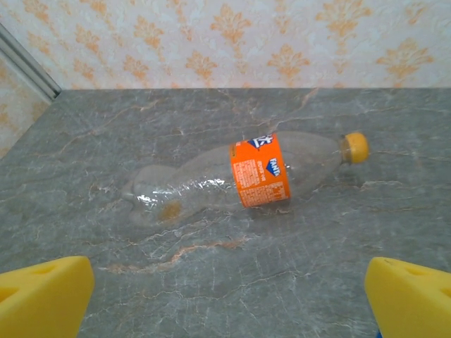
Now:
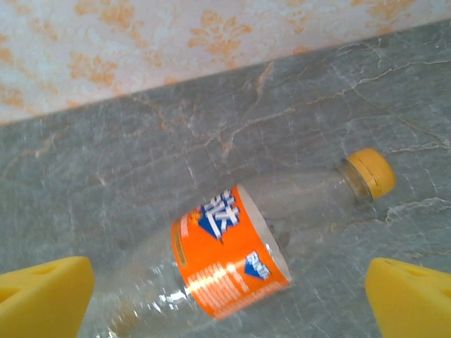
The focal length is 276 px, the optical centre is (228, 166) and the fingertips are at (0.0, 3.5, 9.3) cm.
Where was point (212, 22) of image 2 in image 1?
[286, 52]
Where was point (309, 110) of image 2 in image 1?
[332, 119]
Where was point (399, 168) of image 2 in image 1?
[379, 161]
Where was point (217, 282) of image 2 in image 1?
[249, 169]
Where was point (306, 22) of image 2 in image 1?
[345, 67]
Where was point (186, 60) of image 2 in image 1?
[261, 74]
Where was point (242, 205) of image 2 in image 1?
[275, 136]
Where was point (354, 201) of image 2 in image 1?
[341, 161]
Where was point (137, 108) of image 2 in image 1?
[219, 96]
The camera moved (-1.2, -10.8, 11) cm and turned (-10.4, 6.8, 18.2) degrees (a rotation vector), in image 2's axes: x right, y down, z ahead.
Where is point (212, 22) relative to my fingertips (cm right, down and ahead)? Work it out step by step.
In image 1: (286, 52)
Lens distortion: small
Without the rotation = (286, 52) rotated by (10.4, -6.8, -18.2) degrees = (207, -19)
Parallax in y = -19 - 22 = -41 px
Pixels from centre = -19 - 166 = -185 px
Depth = (focal length * move down - pixels from centre * move ahead) / parallax = (276 * (-10.8) - (-185) * 11) / (-41) = (-2980.8 - (-2035)) / (-41) = -945.8 / (-41) = 23.1 cm
Right of the camera ≈ -1.3 cm
Down from the camera ≈ -12.2 cm
Offset = (right, down, depth) - fingertips = (-1.3, -12.2, 23.1) - (0.0, 3.5, 9.3) = (-1.3, -15.7, 13.8) cm
Between the fingers? no
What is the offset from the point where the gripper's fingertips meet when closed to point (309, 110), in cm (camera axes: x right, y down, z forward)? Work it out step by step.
In image 1: (332, 119)
Lens distortion: small
Without the rotation = (332, 119) rotated by (10.4, -6.8, -18.2) degrees = (273, 42)
Parallax in y = 42 - 110 = -68 px
Pixels from centre = 42 - 166 = -124 px
Depth = (focal length * move down - pixels from centre * move ahead) / parallax = (276 * (-10.8) - (-124) * 11) / (-68) = (-2980.8 - (-1364)) / (-68) = -1616.8 / (-68) = 23.8 cm
Right of the camera = (x - centre x) * depth / focal length = (309 - 228) * 23.8 / 276 = 7.0 cm
Down from the camera = (y - centre y) * depth / focal length = (110 - 166) * 23.8 / 276 = -4.8 cm
Offset = (right, down, depth) - fingertips = (7.0, -4.8, 23.8) - (0.0, 3.5, 9.3) = (7.0, -8.3, 14.5) cm
Between the fingers? no
